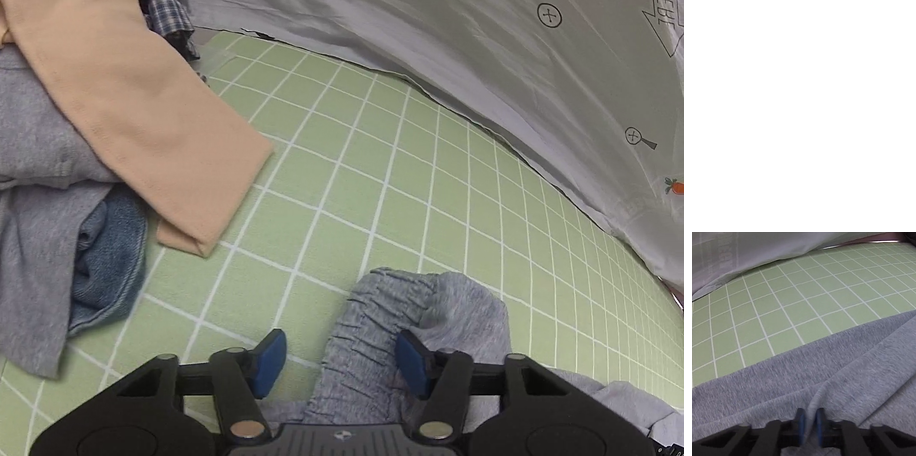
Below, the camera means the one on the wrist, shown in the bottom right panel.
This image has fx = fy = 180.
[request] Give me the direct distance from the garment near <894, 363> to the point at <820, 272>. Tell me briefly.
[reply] Roughly 24.0 centimeters in a straight line.
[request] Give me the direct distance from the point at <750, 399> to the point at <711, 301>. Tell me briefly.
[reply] Roughly 24.1 centimeters in a straight line.
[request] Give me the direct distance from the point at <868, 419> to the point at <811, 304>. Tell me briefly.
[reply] Roughly 18.8 centimeters in a straight line.
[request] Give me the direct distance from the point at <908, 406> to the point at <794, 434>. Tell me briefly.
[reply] Roughly 10.6 centimeters in a straight line.
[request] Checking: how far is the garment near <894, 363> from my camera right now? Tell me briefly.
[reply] I'd say 15.5 centimeters.
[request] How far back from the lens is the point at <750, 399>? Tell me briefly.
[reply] Maybe 15.5 centimeters.
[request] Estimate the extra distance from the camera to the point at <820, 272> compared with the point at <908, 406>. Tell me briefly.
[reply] By about 20.0 centimeters.
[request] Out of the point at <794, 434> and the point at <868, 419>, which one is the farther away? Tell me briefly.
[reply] The farther one is the point at <868, 419>.
